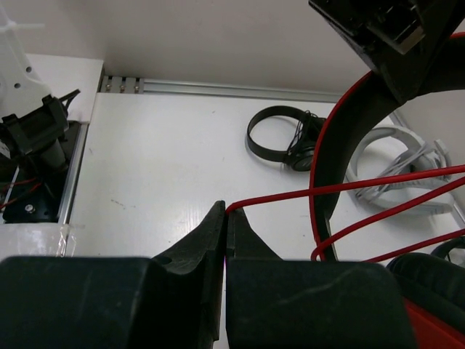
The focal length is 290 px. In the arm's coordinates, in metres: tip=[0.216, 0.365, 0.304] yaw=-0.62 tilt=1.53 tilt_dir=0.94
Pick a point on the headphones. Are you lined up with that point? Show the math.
Headphones: pixel (298, 156)
Spot straight below the gripper: (192, 318)
Gap right in the picture ≈ 0.160 m
Gap up in the picture ≈ 0.262 m
Picture right, in the arm's axes = (cos(yaw), sin(yaw)) = (cos(-0.62), sin(-0.62)) = (0.814, -0.581)
Picture up, in the arm's axes = (-sin(yaw), cos(yaw)) = (0.581, 0.814)
Move = gap right · picture right + gap up · picture up = 0.160 · (0.814, -0.581) + 0.262 · (0.581, 0.814) = (0.282, 0.120) m
New position = tip + move = (0.216, 0.365) + (0.282, 0.120) = (0.498, 0.485) m
Length of the move = √(0.282² + 0.120²) = 0.306 m
Lined up (within 0.02 m)? 0.306 ≥ 0.02, so no
